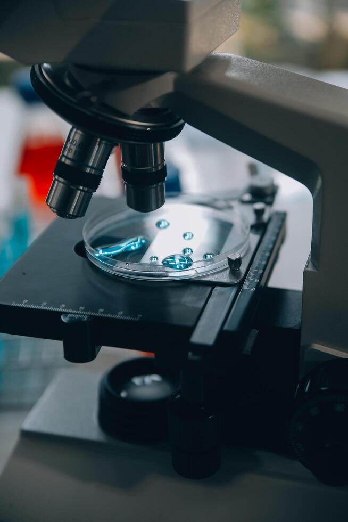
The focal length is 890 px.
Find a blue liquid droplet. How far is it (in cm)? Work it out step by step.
Pixel: (122, 247)
Opposite edges: (94, 255), (147, 239)
Apparent size = sqrt((147 - 94)**2 + (255 - 239)**2) = 55 px
True size ~ 2.9 cm
Depth = focal length * true size / apparent size = 890 * 2.9 / 55 = 46.9 cm
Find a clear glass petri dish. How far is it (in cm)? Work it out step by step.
Pixel: (166, 239)
Opposite edges: (84, 246), (249, 231)
Apparent size = sqrt((249 - 84)**2 + (246 - 231)**2) = 166 px
True size ~ 9.0 cm
Depth = focal length * true size / apparent size = 890 * 9.0 / 166 = 48.3 cm
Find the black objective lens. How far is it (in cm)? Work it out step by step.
Pixel: (77, 173)
Opposite edges: (61, 217), (92, 136)
Apparent size = sqrt((92 - 61)**2 + (217 - 136)**2) = 87 px
True size ~ 4.1 cm
Depth = focal length * true size / apparent size = 890 * 4.1 / 87 = 41.9 cm
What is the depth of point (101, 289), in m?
0.442
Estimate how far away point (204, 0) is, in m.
0.385
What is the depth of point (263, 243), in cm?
48.3
